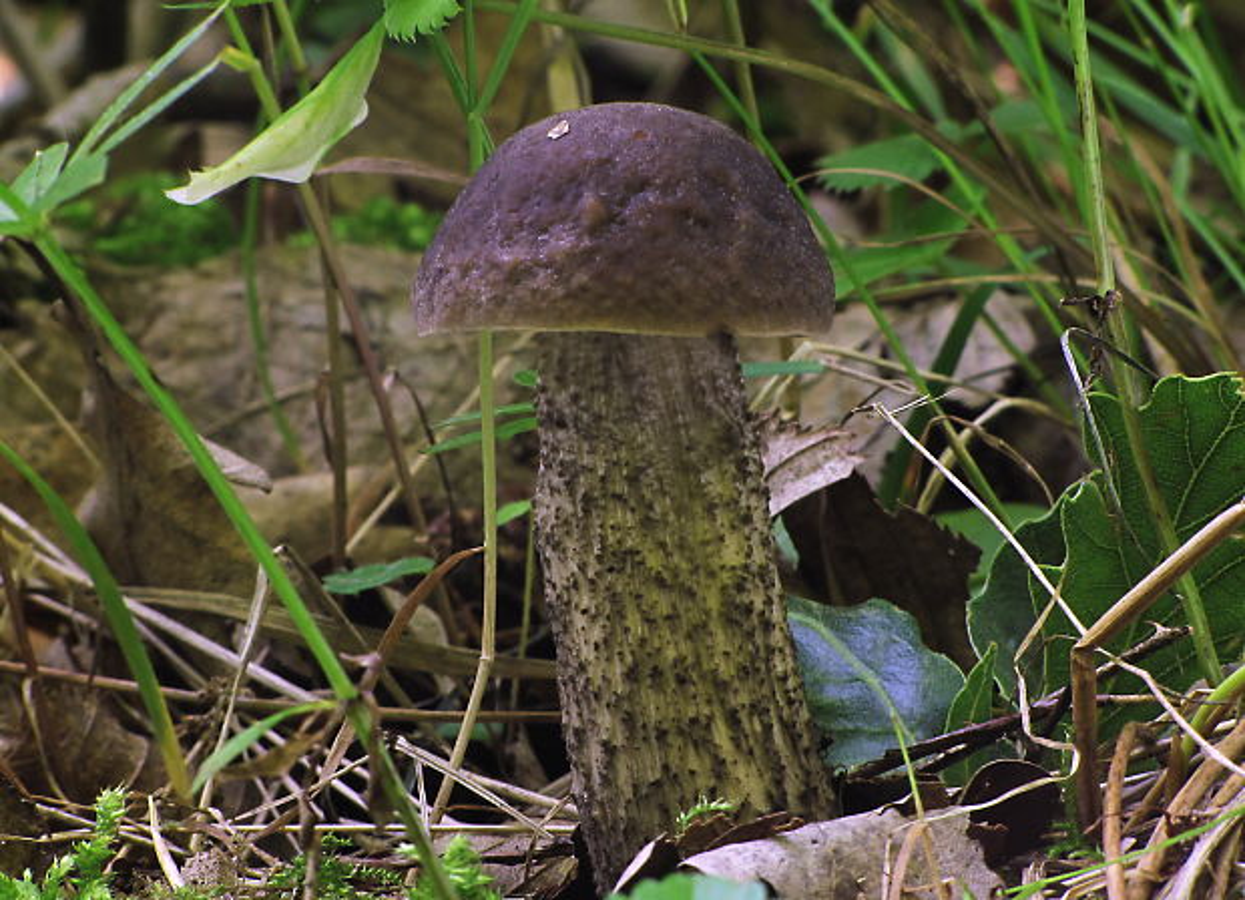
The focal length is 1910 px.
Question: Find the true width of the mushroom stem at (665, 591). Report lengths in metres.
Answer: 0.037 meters

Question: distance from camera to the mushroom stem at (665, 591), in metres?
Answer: 0.309 meters

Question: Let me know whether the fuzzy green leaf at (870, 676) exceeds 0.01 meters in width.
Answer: yes

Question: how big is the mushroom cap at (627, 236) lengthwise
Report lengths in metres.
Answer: 0.057 meters

